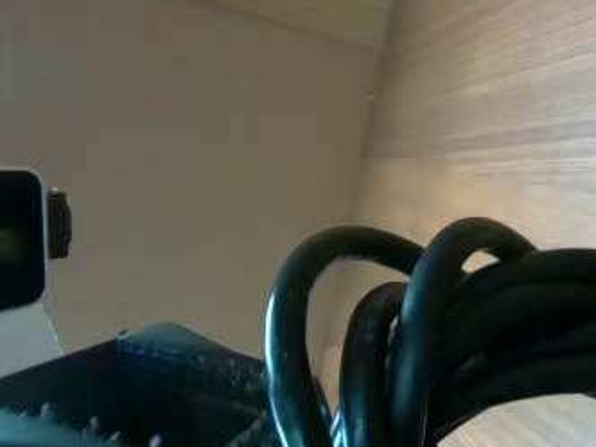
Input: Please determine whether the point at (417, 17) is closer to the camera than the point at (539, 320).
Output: no
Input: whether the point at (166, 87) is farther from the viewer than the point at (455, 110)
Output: yes
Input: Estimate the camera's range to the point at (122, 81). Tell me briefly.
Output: 87 centimeters from the camera.
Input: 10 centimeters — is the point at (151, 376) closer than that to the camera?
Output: no
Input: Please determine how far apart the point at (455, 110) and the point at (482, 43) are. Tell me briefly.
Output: That's roughly 7 centimeters.
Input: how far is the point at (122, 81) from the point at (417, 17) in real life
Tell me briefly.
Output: Around 43 centimeters.
